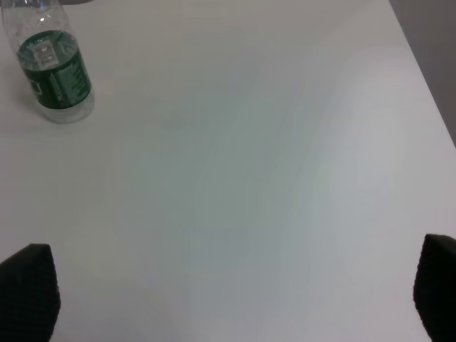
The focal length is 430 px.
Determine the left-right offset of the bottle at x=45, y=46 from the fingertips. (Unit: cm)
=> 14.8cm to the left
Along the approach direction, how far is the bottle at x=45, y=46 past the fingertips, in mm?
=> 285mm
